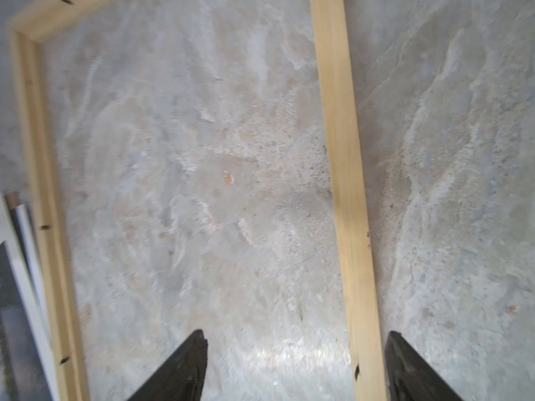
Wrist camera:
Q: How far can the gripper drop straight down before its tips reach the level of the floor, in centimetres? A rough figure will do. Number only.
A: 7
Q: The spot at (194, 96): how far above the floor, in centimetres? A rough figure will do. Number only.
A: 0
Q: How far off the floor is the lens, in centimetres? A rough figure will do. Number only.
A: 16
